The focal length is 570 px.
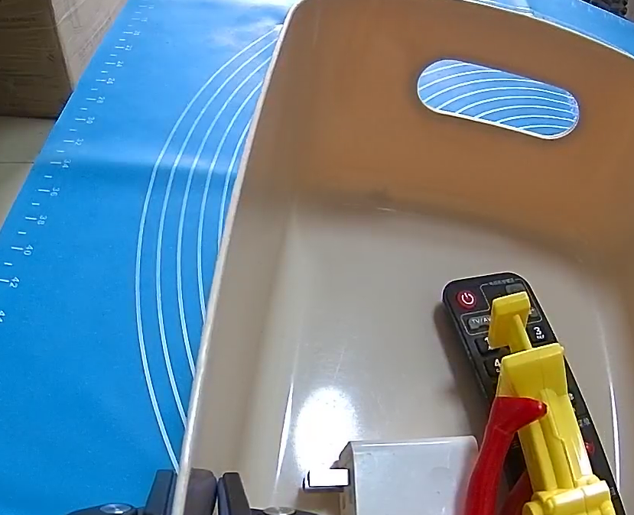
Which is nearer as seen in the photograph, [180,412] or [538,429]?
[538,429]

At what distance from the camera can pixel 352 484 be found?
19.2 cm

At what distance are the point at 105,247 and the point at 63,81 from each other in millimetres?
757

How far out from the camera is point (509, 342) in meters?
0.216

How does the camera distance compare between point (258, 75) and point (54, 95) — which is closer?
point (258, 75)

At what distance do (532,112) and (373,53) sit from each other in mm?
187

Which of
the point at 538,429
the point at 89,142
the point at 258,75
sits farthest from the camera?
the point at 258,75

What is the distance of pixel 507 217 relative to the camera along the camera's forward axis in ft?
0.961

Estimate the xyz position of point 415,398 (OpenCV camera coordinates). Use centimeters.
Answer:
(4.3, 5.8, 23.6)

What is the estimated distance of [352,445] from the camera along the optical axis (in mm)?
199

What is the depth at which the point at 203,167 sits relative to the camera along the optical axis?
0.302m

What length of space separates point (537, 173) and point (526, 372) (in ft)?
0.412

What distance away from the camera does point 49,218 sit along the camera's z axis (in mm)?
271

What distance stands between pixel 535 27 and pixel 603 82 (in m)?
0.042

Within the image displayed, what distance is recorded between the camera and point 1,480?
0.193m

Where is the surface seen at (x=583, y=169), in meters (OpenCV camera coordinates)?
(0.136, -0.048, 0.267)

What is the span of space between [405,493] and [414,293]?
103 millimetres

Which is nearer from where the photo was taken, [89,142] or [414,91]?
[414,91]

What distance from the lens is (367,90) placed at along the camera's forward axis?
0.249 m

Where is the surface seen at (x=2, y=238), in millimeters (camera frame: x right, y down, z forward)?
(-159, -14, 261)

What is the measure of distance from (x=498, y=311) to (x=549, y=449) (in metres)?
0.061

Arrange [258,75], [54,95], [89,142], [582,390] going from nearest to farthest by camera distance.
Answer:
[582,390] → [89,142] → [258,75] → [54,95]

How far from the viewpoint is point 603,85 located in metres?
0.234
